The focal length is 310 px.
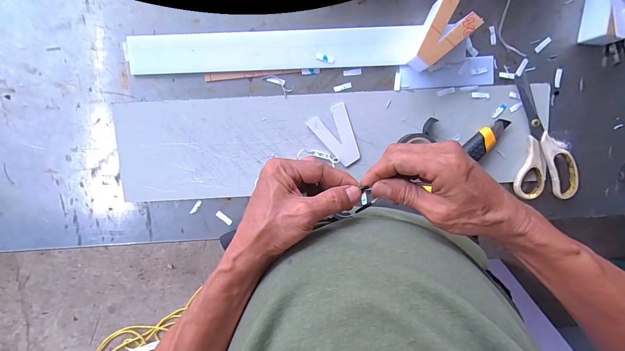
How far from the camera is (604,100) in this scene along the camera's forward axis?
0.44 meters

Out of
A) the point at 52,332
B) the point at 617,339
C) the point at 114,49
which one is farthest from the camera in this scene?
the point at 52,332

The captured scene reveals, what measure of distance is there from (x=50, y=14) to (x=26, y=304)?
133.5 cm

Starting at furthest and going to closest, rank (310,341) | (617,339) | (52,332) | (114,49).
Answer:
(52,332), (114,49), (617,339), (310,341)

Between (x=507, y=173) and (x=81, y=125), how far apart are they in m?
0.61

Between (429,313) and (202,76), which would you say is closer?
(429,313)

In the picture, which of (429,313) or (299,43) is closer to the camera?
(429,313)

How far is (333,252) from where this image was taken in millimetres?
266

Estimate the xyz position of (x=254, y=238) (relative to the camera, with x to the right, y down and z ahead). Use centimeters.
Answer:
(-5.0, 5.4, 26.6)

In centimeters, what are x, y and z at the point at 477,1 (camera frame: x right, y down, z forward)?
(22.6, -23.9, 42.2)

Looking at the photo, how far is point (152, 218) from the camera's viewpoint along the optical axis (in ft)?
1.46

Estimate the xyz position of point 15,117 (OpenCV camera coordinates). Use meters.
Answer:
(-0.404, -0.079, 0.418)

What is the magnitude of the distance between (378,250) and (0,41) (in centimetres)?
54.6

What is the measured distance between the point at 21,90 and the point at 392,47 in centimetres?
50.8

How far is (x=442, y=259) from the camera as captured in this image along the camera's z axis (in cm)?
25.9

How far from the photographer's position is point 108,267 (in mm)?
1207

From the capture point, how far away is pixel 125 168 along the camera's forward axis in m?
0.43

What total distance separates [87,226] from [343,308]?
0.41 meters

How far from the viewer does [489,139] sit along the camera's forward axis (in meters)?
0.42

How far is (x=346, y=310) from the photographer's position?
0.23 meters

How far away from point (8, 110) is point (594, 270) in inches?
26.99

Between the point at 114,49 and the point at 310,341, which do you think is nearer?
the point at 310,341

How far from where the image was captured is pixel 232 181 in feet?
1.43
